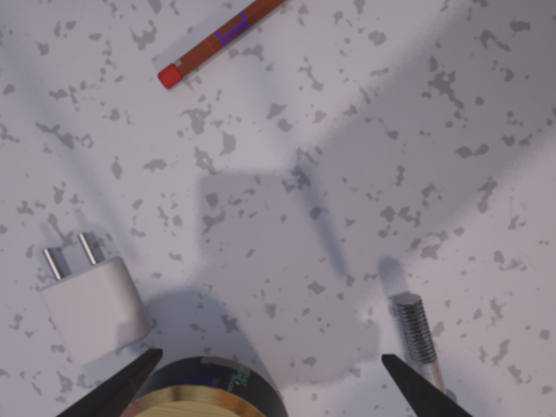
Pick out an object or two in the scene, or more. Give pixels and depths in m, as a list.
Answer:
- plug [94, 306]: 0.155 m
- pencil [235, 27]: 0.155 m
- bolt [421, 340]: 0.153 m

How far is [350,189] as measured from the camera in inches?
6.48

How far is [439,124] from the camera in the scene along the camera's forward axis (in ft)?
0.532

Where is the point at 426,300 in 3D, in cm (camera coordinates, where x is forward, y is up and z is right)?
(16.6, -4.5, 7.3)

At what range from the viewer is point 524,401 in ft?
0.546

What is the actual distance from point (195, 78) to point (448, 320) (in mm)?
169

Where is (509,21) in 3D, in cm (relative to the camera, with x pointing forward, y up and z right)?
(15.9, 8.4, 10.4)

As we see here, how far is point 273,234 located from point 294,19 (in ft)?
0.327

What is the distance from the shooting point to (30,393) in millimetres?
174

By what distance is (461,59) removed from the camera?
6.32 inches

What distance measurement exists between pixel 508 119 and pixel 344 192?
82mm

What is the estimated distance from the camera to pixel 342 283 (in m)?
0.167

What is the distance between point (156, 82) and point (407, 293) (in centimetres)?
15.7

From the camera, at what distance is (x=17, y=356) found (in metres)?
0.174

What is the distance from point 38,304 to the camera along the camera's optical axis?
172mm
